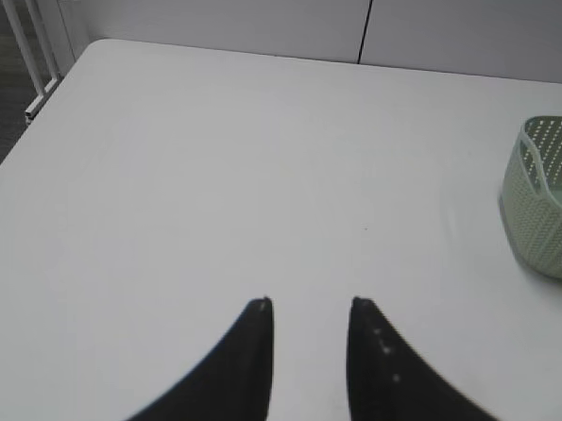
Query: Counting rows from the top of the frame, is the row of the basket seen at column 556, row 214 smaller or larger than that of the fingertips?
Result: The row number is smaller for the basket seen at column 556, row 214.
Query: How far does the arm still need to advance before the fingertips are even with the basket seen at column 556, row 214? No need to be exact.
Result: Close to 8 in.
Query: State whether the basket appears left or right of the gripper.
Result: Right, judging by the image.
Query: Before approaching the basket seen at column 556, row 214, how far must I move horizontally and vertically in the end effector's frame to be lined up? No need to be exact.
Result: Move the gripper 7 in right and 2 in down.
